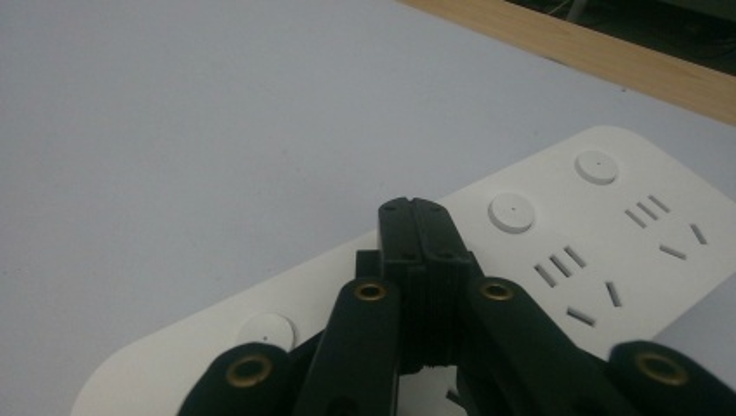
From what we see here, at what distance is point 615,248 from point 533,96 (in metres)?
0.12

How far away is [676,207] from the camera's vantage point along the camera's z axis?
127 mm

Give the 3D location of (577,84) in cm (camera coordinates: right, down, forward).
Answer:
(12.1, -7.1, 21.7)

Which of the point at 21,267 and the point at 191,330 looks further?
the point at 21,267

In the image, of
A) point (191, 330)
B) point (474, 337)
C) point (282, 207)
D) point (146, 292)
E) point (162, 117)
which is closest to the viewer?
point (474, 337)

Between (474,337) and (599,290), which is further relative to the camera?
(599,290)

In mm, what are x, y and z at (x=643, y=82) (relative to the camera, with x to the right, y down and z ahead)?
(184, -84, 250)

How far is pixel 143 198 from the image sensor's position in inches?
6.27

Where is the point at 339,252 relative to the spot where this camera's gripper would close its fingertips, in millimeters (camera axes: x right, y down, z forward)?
(-17, 6, -5)

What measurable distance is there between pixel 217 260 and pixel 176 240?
0.02m

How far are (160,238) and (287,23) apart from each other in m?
0.17

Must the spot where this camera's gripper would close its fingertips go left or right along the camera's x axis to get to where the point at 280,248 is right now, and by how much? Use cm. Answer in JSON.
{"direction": "left", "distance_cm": 4.3}

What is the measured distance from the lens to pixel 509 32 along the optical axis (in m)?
0.28

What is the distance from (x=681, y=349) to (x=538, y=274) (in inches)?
2.82

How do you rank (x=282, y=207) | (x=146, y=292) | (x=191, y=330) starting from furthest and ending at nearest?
(x=282, y=207) > (x=146, y=292) > (x=191, y=330)

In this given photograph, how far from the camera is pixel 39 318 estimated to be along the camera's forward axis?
129 mm

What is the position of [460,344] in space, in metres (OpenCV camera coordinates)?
(0.018, 0.027, 0.074)

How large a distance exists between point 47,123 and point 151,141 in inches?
2.16

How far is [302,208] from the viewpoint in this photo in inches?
6.28

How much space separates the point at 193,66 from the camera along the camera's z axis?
8.41 inches

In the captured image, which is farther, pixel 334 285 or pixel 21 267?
pixel 21 267

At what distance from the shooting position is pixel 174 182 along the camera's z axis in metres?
0.17

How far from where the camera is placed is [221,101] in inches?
7.76

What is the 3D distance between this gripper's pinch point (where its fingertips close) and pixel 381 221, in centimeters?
2.3

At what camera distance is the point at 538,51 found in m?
0.27

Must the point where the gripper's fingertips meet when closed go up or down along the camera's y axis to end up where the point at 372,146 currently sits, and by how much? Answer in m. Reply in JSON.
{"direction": "up", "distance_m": 0.036}

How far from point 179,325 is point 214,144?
0.10 meters
